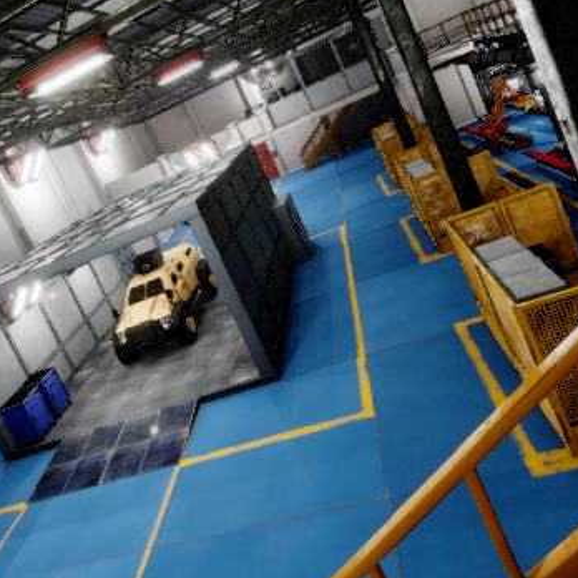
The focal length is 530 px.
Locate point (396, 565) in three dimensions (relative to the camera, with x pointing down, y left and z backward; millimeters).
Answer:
(3339, -1224, -7699)

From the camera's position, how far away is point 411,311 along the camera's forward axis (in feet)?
43.8

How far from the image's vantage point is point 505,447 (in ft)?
28.7

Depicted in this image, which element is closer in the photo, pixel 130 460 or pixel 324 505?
pixel 324 505

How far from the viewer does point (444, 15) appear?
3420cm

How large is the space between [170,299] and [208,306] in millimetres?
2698

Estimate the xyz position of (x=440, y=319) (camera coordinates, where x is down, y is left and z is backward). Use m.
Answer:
(0.53, -3.15, -12.52)

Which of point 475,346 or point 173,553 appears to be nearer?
point 173,553

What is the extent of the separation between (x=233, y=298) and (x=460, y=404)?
4832 millimetres

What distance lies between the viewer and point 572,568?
359cm

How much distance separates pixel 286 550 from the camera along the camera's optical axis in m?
8.49

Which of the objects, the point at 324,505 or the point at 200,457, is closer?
the point at 324,505

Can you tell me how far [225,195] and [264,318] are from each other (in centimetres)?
339

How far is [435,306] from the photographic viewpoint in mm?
13107

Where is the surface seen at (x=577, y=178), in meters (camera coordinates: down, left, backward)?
(-3.32, -8.04, -16.45)

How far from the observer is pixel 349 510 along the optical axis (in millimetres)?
8733

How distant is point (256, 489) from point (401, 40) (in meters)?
9.27

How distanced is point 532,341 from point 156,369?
10.6 meters

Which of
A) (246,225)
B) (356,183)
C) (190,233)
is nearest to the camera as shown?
(246,225)

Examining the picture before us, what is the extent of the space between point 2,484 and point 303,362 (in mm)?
8131

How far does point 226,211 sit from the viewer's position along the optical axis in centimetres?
1363

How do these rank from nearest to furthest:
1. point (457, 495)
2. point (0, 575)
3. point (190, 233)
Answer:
point (457, 495), point (0, 575), point (190, 233)

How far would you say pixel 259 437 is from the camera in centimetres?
1113
